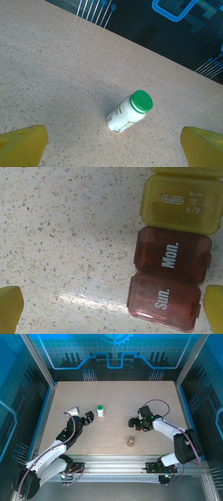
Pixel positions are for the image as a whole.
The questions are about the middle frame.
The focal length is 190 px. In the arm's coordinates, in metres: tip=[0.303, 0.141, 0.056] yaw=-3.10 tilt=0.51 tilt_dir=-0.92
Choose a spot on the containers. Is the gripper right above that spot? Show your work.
Containers: at (174, 233)
Going straight down, the gripper lands at: (131, 269)
Offset right in the picture: about 0.028 m
Offset up in the picture: about 0.030 m
Picture right, in the arm's axes = (cos(yaw), sin(yaw)) = (cos(-3.10), sin(-3.10)) = (-0.999, -0.042)
Picture up, in the arm's axes = (-sin(yaw), cos(yaw)) = (0.042, -0.999)
Move = offset right * picture right + offset up * picture up = 0.028 * (-0.999, -0.042) + 0.030 * (0.042, -0.999) = (-0.027, -0.031) m
Goal = tip + move = (0.303, 0.141) + (-0.027, -0.031) = (0.276, 0.110) m
Distance to move = sqrt((-0.027)^2 + (-0.031)^2) = 0.041 m
Lined up (within 0.02 m)? 0.041 >= 0.02, so no
